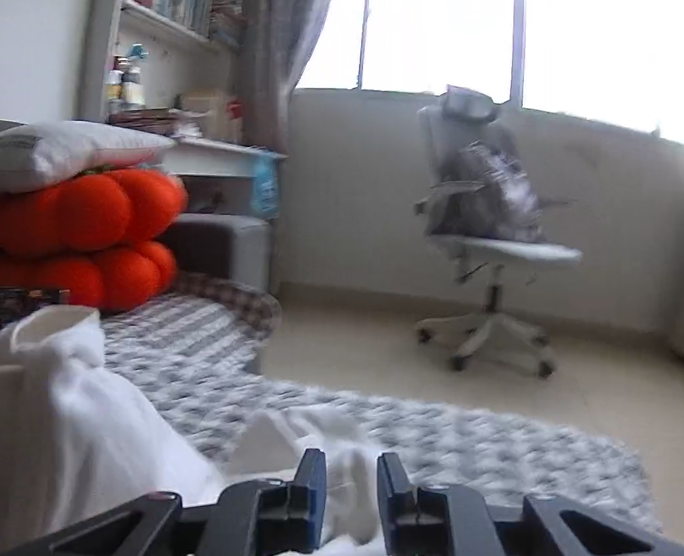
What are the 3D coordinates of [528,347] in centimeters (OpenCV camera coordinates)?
(73.1, 25.8, 182.0)

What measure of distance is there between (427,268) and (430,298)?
0.153 m

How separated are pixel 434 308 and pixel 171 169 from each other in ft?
4.797

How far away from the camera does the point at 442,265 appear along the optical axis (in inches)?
93.51

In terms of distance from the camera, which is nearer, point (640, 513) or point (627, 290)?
point (640, 513)

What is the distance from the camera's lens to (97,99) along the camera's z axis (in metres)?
1.427

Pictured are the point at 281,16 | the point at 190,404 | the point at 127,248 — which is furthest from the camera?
the point at 281,16

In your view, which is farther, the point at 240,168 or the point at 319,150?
the point at 319,150

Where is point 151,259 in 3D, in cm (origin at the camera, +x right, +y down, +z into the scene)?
(-34.0, -4.0, 83.4)

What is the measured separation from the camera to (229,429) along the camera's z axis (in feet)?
1.327

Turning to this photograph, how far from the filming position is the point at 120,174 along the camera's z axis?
78.2 centimetres

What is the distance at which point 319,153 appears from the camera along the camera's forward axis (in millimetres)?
2413

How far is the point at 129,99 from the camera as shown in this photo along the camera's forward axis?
60.23 inches

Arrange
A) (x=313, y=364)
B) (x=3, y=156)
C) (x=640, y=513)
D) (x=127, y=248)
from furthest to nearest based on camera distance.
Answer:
1. (x=313, y=364)
2. (x=127, y=248)
3. (x=3, y=156)
4. (x=640, y=513)

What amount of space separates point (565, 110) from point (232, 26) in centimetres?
167.0

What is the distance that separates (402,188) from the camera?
2.363 metres

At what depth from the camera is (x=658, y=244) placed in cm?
213.1

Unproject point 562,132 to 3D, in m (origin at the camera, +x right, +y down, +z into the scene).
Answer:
(1.073, -0.745, 2.184)

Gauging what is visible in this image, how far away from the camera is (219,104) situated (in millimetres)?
2142

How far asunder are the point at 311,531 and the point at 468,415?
1.371 ft

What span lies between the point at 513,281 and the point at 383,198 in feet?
2.452

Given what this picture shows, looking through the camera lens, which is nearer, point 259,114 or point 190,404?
point 190,404

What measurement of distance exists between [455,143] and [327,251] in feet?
2.815
